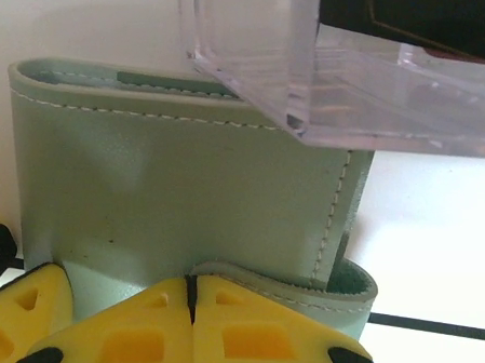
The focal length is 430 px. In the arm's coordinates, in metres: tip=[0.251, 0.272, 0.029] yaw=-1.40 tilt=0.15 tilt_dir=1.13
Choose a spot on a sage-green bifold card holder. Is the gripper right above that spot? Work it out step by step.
Sage-green bifold card holder: pixel (153, 177)
Where the gripper would land: (202, 244)
Offset right in the picture ≈ -0.007 m
Offset up in the picture ≈ 0.030 m
Picture right, in the arm's axes = (cos(yaw), sin(yaw)) = (cos(-1.40), sin(-1.40)) = (0.170, -0.985)
Picture up, in the arm's axes = (-sin(yaw), cos(yaw)) = (0.985, 0.170)
Move = offset right × picture right + offset up × picture up = -0.007 × (0.170, -0.985) + 0.030 × (0.985, 0.170) = (0.028, 0.012) m
Goal = tip + move = (0.251, 0.272) + (0.028, 0.012) = (0.279, 0.284) m
Length of the move = √(0.028² + 0.012²) = 0.030 m
Lined up (within 0.02 m)? 0.030 ≥ 0.02, so no
